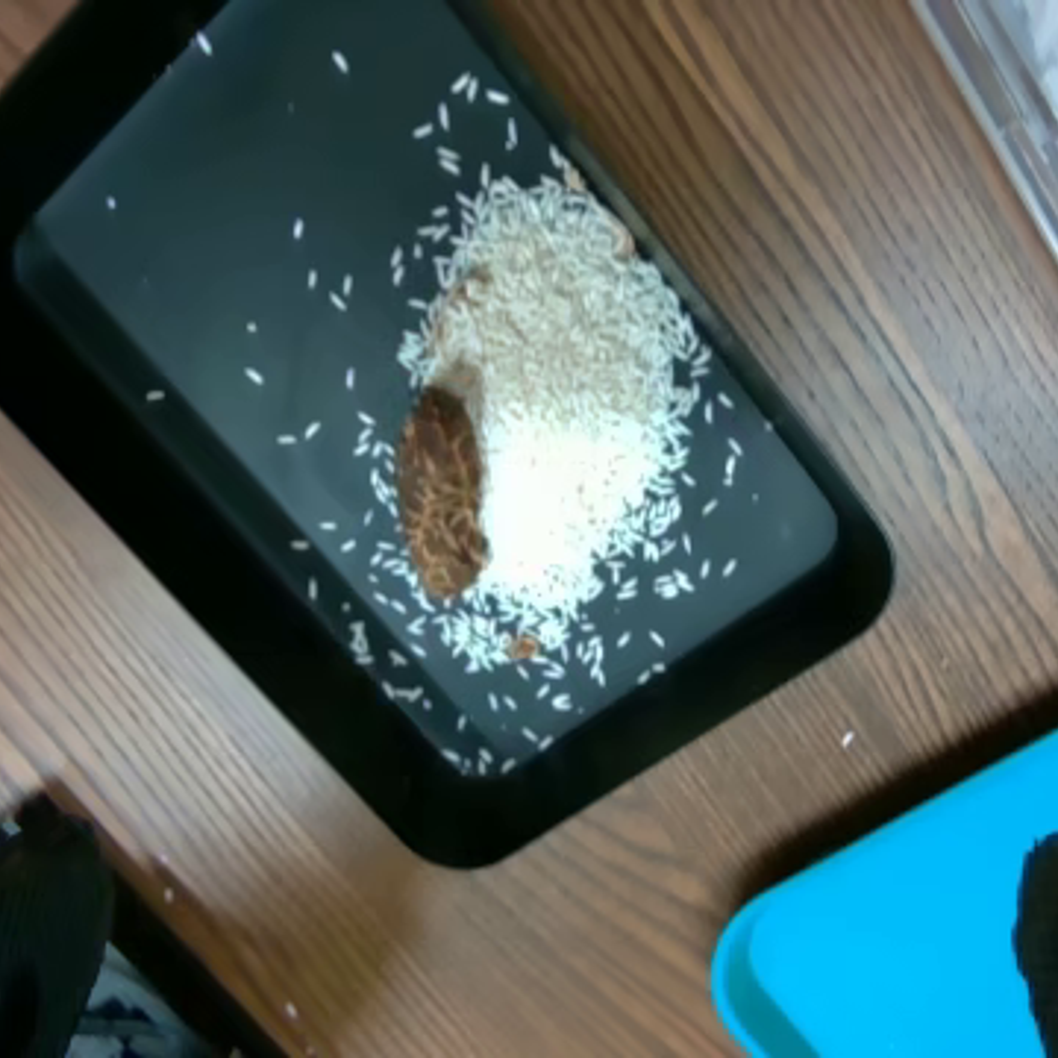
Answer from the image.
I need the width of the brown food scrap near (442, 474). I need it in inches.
About 1.0 in

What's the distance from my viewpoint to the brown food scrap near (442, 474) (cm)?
About 29.2 cm

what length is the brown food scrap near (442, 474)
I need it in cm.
About 6.7 cm

